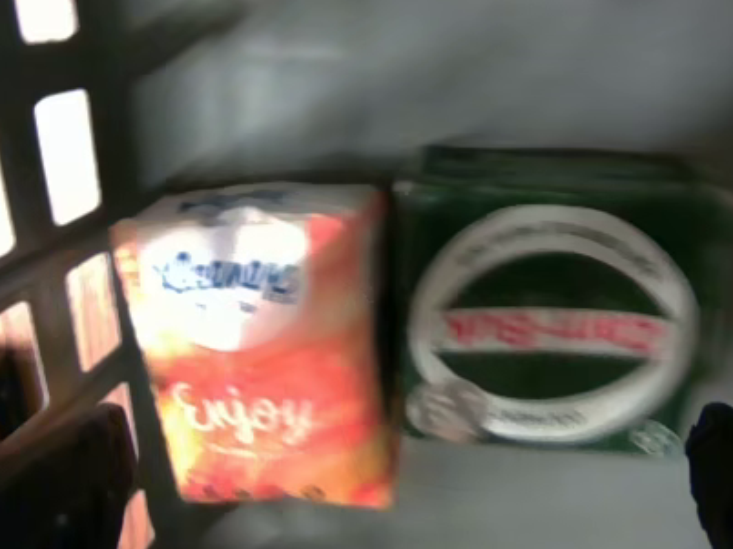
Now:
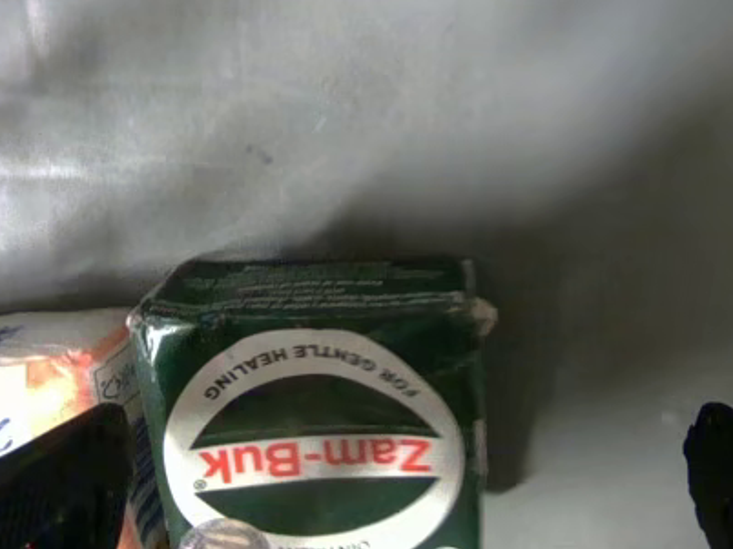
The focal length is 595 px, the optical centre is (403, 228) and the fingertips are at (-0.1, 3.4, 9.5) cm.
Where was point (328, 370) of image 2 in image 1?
[576, 248]
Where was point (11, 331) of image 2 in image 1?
[285, 193]
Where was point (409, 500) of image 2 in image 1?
[627, 379]
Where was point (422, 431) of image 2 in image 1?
[658, 314]
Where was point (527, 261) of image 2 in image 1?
out of view
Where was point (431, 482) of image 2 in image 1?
[654, 364]
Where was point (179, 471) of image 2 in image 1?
[422, 329]
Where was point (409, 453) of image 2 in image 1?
[640, 334]
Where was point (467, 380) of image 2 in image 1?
[714, 269]
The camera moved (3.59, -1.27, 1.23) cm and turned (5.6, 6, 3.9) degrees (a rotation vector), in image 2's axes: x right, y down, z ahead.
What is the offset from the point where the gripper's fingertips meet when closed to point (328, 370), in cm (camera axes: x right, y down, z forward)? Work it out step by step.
In image 1: (576, 248)
Lens distortion: small
With the camera's turn undone = (576, 248) rotated by (-5.6, -6, -3.9) degrees = (514, 296)
Parallax in x = 514 - 328 = 186 px
Pixels from centre = 514 - 403 = 111 px
Depth = (focal length * move right - pixels from centre * move ahead) / parallax = (595 * 3.59 - 111 * 1.23) / 186 = (2136.05 - 136.53) / 186 = 1999.52 / 186 = 10.8 cm
Right of the camera = (x - centre x) * depth / focal length = (328 - 403) * 10.8 / 595 = -1.4 cm
Down from the camera = (y - centre y) * depth / focal length = (370 - 228) * 10.8 / 595 = 2.6 cm
From the fingertips = (right, down, depth) - fingertips = (-1.4, 2.6, 10.8) - (-0.1, 3.4, 9.5) = (-1.3, -0.8, 1.3) cm
Between the fingers? maybe
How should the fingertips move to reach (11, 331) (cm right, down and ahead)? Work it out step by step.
In image 1: (285, 193)
Lens distortion: small
With the camera's turn undone = (285, 193) rotated by (-5.6, -6, -3.9) degrees = (218, 262)
Parallax in x = 218 - 11 = 207 px
Pixels from centre = 218 - 403 = -185 px
Depth = (focal length * move right - pixels from centre * move ahead) / parallax = (595 * 3.59 - (-185) * 1.23) / 207 = (2136.05 - (-227.55)) / 207 = 2363.6 / 207 = 11.4 cm
Right of the camera = (x - centre x) * depth / focal length = (11 - 403) * 11.4 / 595 = -7.5 cm
Down from the camera = (y - centre y) * depth / focal length = (331 - 228) * 11.4 / 595 = 2.0 cm
From the fingertips = (right, down, depth) - fingertips = (-7.5, 2.0, 11.4) - (-0.1, 3.4, 9.5) = (-7.4, -1.4, 1.9) cm
Between the fingers? no
